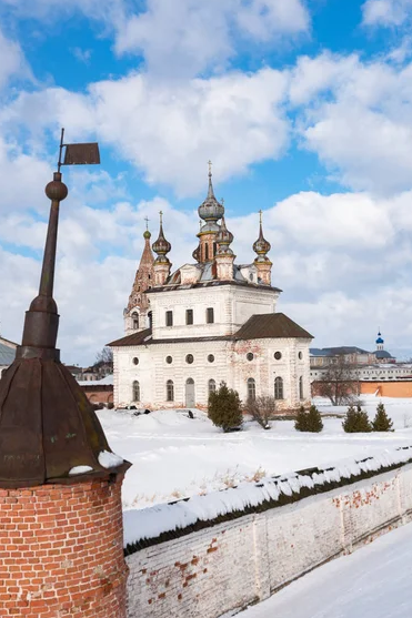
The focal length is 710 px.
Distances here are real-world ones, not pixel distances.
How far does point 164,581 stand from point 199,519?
32.2 inches

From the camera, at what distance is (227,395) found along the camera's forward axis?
3142 cm

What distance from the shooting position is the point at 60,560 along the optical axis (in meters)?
5.05

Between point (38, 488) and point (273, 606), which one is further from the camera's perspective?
point (273, 606)

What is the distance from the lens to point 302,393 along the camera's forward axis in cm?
3922

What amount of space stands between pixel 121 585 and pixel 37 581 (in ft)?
2.74

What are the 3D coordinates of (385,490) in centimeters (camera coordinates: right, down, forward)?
(347, 352, 1366)

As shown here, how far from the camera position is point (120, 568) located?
5.59 meters

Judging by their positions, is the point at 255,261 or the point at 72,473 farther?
the point at 255,261

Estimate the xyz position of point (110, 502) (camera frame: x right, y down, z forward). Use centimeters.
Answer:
(-73, 148, 543)

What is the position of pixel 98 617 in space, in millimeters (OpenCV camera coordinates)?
(-797, 2284, 5259)

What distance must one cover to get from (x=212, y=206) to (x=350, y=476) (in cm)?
3579

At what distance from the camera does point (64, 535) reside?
5064mm

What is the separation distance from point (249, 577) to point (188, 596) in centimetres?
140

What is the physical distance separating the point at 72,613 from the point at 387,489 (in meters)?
9.78

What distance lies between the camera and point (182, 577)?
7737mm

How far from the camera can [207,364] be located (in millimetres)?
40703

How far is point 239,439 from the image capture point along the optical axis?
2537cm

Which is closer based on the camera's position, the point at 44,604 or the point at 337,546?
the point at 44,604

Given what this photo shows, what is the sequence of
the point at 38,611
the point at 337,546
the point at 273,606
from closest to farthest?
the point at 38,611
the point at 273,606
the point at 337,546

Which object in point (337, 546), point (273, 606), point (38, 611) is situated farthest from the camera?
point (337, 546)

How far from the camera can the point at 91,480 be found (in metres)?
5.19

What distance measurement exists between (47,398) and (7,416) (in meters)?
0.31
